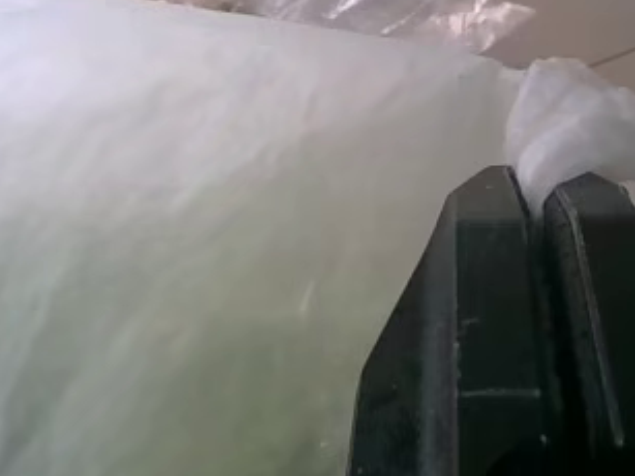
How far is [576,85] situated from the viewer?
0.096 metres

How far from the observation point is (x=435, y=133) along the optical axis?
105 mm

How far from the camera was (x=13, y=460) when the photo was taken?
8.6cm

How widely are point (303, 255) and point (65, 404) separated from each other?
2.9cm

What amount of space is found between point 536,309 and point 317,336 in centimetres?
3.0

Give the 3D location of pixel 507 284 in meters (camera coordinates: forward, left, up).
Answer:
(0.068, -0.016, -0.004)

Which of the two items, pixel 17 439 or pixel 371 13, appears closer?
pixel 17 439

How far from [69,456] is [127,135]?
0.038 metres

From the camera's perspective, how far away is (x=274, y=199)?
10.2cm

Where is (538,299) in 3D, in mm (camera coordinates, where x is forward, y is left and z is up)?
(69, -19, -5)

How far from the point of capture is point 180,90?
0.107m

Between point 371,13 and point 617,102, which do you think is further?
point 371,13

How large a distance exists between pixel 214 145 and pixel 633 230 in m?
0.054

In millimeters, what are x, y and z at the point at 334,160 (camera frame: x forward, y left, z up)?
(101, -2, 10)

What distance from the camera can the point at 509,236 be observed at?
74mm

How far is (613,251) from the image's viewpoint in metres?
0.070

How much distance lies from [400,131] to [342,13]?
0.984 ft

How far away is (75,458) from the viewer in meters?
0.086

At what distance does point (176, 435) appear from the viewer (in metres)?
0.086
